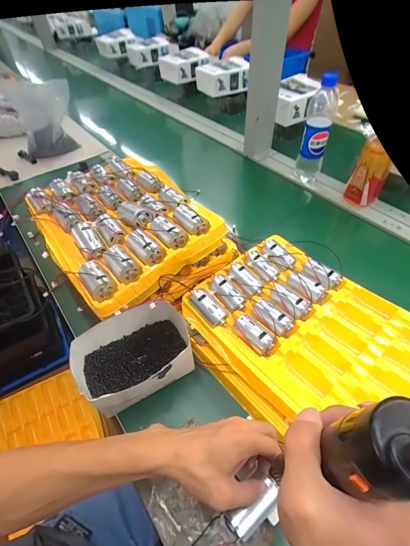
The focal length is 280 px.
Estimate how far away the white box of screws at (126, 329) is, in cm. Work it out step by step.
Opposite edges: (77, 386), (185, 324)
Physical size ≈ 17.9 cm
Size in the image = √((185 - 77)² + (386 - 324)²) = 125 px
Distance = focal length × physical size / size in the image = 280 × 17.9 / 125 = 40.1 cm
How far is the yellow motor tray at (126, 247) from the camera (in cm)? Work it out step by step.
Opposite edges: (87, 305), (219, 215)
Physical size ≈ 28.9 cm
Size in the image = √((219 - 87)² + (305 - 215)²) = 160 px
Distance = focal length × physical size / size in the image = 280 × 28.9 / 160 = 50.6 cm
